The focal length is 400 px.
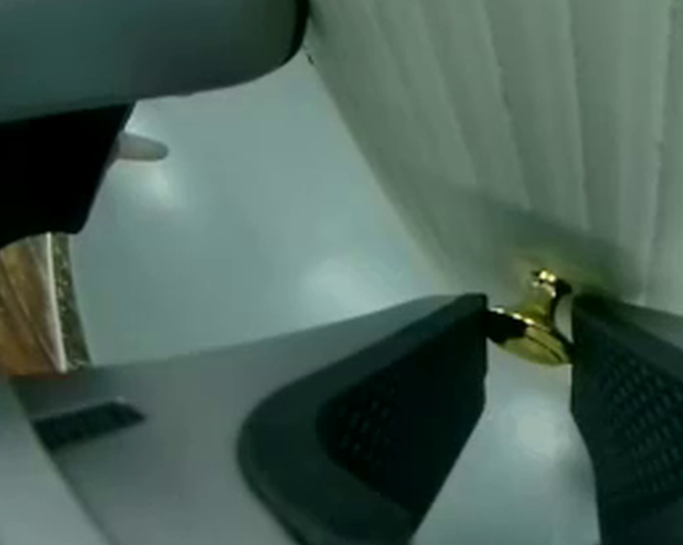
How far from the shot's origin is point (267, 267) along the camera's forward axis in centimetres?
103.8

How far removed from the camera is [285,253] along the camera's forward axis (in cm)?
104.1

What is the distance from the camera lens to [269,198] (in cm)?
115.3

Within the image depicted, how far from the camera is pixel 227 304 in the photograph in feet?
3.343

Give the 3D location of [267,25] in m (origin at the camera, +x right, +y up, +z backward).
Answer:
(-0.020, 0.049, -0.080)

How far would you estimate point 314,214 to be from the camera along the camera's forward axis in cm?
106.4

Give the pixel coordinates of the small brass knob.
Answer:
(543, 309)

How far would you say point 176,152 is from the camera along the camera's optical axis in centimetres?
139.7

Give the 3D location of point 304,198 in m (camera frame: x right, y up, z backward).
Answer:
(-0.099, 0.185, -1.105)

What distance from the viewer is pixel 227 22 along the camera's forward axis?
7.6 cm

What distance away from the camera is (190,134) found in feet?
4.705
